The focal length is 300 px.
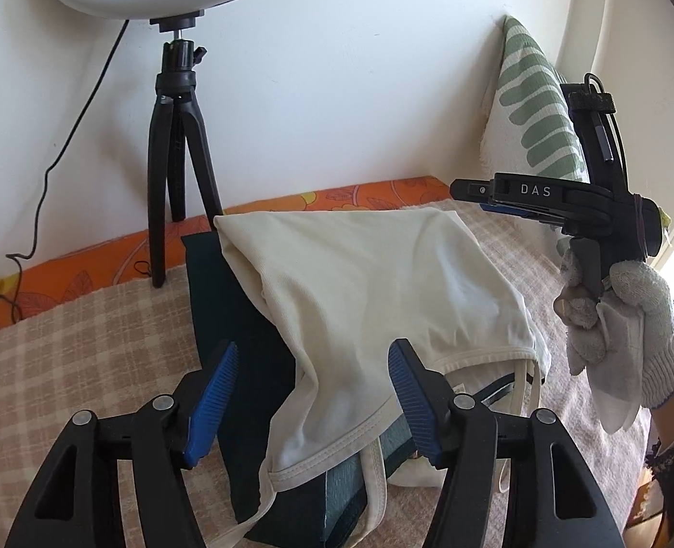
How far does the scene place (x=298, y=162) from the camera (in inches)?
14.38

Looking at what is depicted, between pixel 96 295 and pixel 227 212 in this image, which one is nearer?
pixel 96 295

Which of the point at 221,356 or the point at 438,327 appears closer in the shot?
the point at 221,356

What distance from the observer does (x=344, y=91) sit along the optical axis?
32.4 centimetres

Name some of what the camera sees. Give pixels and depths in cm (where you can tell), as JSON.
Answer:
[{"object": "dark teal folded cloth", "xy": [243, 332], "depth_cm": 15.2}, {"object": "checked bed cover", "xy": [55, 356]}, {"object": "cream cotton garment", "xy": [368, 284], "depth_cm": 18.1}]

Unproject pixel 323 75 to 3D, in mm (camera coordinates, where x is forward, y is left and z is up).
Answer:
(291, 11, 232)

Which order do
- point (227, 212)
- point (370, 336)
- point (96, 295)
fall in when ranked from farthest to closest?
point (227, 212)
point (96, 295)
point (370, 336)

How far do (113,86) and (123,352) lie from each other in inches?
8.91

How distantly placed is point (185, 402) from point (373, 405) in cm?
8.1

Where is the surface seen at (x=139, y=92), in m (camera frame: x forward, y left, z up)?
(0.182, 0.172, 0.161)

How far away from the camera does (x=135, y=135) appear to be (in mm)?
208

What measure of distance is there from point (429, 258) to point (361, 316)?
0.099 metres

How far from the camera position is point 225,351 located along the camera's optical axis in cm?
10.0

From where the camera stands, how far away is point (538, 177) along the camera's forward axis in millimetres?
150

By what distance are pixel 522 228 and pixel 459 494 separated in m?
0.557

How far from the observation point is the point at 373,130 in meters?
0.402

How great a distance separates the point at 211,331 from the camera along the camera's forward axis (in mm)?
153

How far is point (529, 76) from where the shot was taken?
1.247 feet
